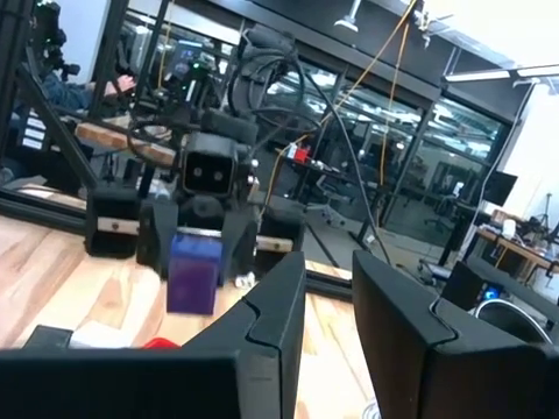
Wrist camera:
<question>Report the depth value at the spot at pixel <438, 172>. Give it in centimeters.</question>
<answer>472 centimeters</answer>
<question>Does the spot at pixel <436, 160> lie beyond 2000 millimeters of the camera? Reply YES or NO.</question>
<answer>YES</answer>
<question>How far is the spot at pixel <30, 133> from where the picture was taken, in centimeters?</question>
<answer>154 centimeters</answer>
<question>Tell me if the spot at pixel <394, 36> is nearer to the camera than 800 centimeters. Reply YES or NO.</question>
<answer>YES</answer>
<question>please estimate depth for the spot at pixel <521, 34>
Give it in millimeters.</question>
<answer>3728 millimeters</answer>
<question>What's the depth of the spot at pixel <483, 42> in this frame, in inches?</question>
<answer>166 inches</answer>
